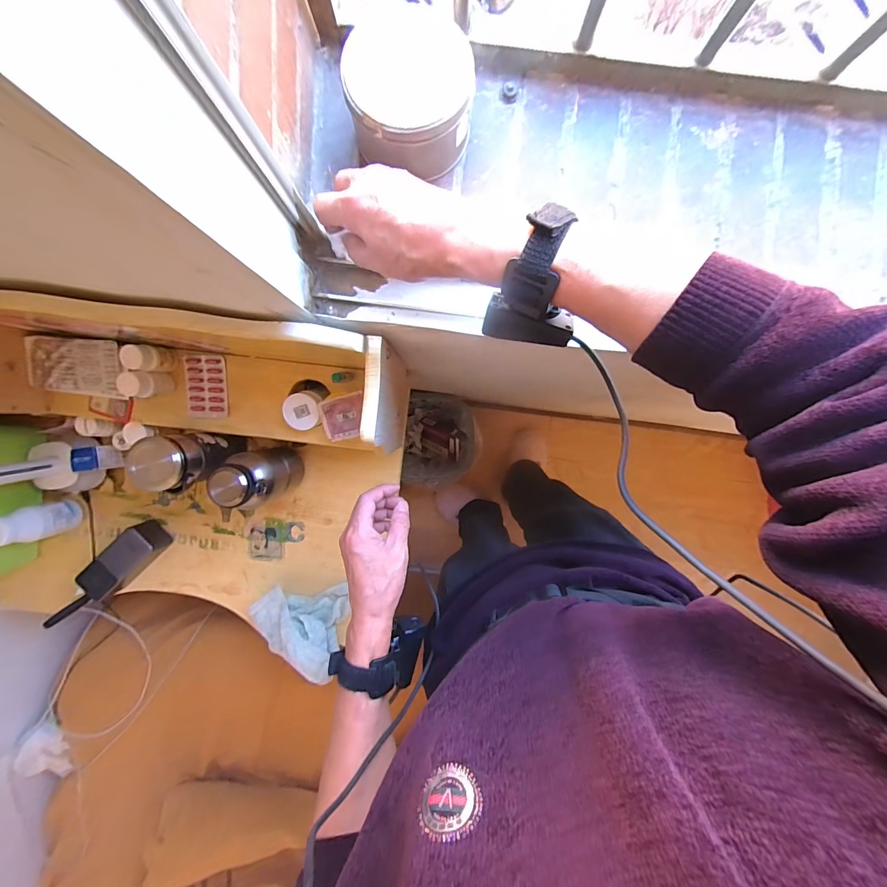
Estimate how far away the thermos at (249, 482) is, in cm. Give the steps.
Opposite edges: (210, 498), (298, 454)
Physical span parallel to the image plane ≈ 14.3 cm
Apparent span = sqrt((298 - 210)^2 + (498 - 454)^2) = 98 px
Focal length ≈ 380 px
Depth = focal length * physical span / apparent span = 380 * 14.3 / 98 = 55.4 cm
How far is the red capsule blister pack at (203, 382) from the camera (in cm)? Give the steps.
Opposite edges: (203, 354), (208, 418)
Physical span parallel to the image plane ≈ 8.9 cm
Apparent span = sqrt((208 - 203)^2 + (418 - 354)^2) = 64 px
Depth = focal length * physical span / apparent span = 380 * 8.9 / 64 = 52.8 cm
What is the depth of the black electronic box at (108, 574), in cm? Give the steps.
Opposite edges: (45, 628), (158, 521)
Physical span parallel to the image plane ≈ 25.3 cm
Apparent span = sqrt((158 - 45)^2 + (628 - 521)^2) = 156 px
Depth = focal length * physical span / apparent span = 380 * 25.3 / 156 = 61.6 cm
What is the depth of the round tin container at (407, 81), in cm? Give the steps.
Opposite edges: (423, 5), (423, 180)
Physical span parallel to the image plane ≈ 15.3 cm
Apparent span = 180 - 5 = 175 px
Depth = focal length * physical span / apparent span = 380 * 15.3 / 175 = 33.2 cm
